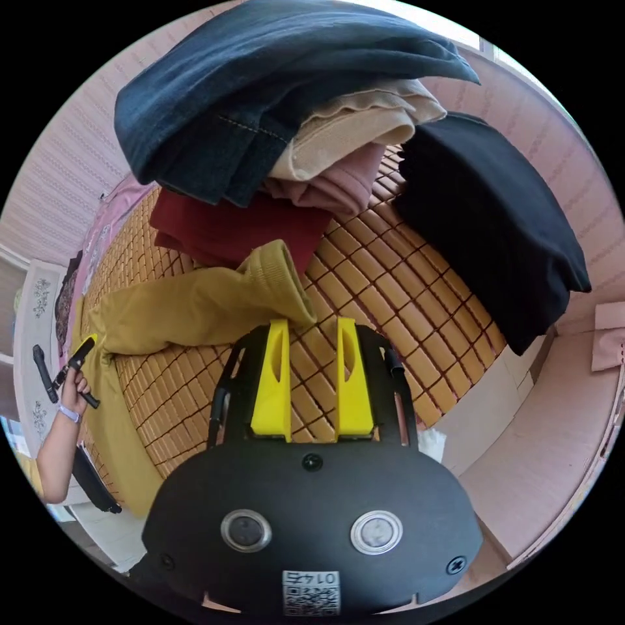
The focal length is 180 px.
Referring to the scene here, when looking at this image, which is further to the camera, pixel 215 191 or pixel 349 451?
pixel 215 191

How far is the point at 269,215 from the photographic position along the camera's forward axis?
0.165 meters

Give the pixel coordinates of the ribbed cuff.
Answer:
(281, 273)

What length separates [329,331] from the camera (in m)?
0.175

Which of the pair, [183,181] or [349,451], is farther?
[183,181]

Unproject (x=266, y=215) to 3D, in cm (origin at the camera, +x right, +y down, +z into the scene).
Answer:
(-4.7, -10.6, 16.4)

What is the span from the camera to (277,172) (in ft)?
0.313

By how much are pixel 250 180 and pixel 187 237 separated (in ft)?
0.399

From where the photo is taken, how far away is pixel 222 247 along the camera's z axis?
0.544 ft

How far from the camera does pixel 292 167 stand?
89mm

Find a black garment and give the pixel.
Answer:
[488, 215]

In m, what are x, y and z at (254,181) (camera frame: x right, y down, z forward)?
(-0.038, -0.091, 0.096)

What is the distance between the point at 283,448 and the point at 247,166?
5.73 inches

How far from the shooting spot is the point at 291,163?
0.088 metres

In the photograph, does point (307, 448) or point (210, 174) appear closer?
point (307, 448)

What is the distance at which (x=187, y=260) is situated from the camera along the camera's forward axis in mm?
239

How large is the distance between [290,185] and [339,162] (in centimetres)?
4.1

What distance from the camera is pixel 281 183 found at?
12.4 cm

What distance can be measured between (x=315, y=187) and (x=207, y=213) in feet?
0.390
